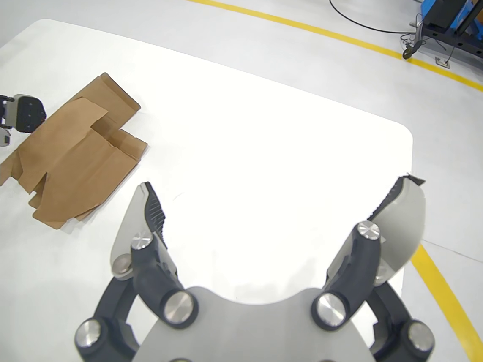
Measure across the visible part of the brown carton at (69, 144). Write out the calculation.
True size ≈ 13.8 cm
Edges: (45, 120), (113, 190)
Size in the image = √((113 − 45)² + (190 − 120)²) = 98 px
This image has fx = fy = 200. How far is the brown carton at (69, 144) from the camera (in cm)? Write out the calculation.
Depth = focal length × true size ÷ size in the image = 200 × 13.8 ÷ 98 = 28.2 cm
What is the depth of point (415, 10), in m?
2.045
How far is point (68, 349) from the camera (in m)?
0.216
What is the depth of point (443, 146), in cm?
117.5
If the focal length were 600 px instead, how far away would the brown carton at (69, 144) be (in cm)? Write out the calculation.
Depth = focal length × true size ÷ size in the image = 600 × 13.8 ÷ 98 = 84.5 cm
